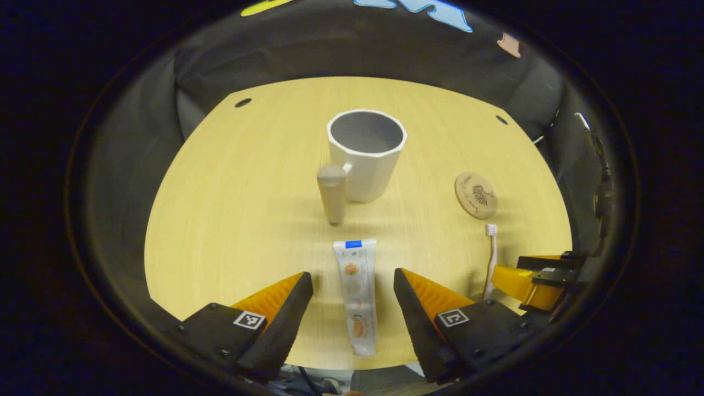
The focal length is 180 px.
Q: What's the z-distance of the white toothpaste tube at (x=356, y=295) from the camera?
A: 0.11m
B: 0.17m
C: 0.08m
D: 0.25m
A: B
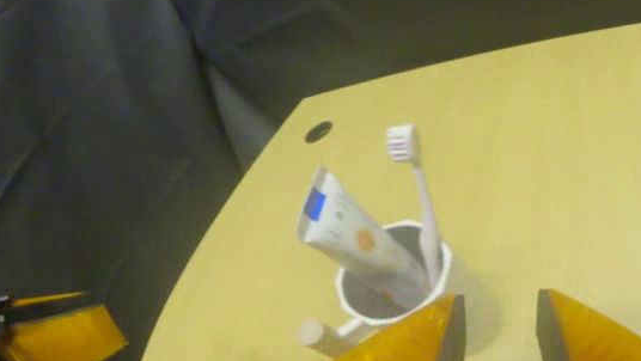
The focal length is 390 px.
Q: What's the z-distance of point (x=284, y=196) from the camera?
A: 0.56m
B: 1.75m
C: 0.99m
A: A
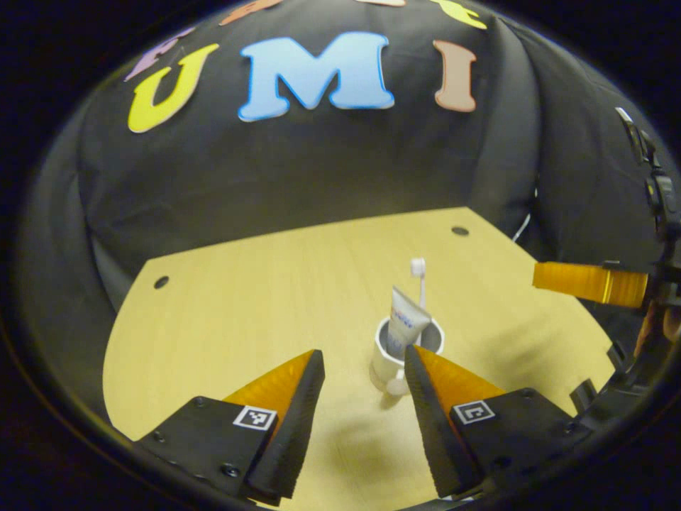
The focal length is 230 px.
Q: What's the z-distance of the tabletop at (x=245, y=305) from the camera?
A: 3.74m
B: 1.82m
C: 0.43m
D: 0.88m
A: C
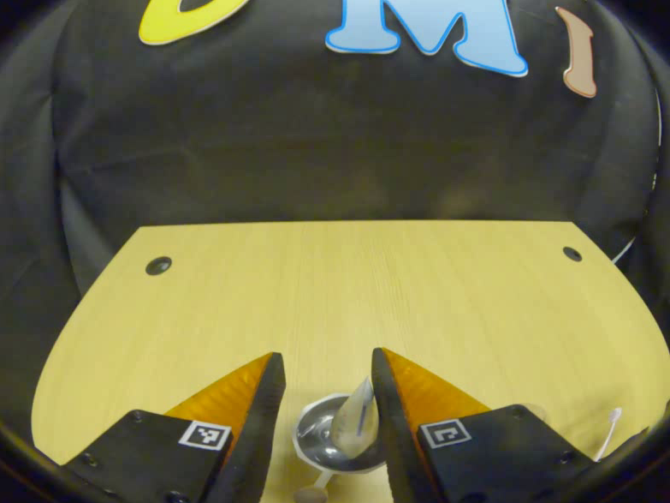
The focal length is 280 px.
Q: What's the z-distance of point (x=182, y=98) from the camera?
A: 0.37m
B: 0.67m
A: A
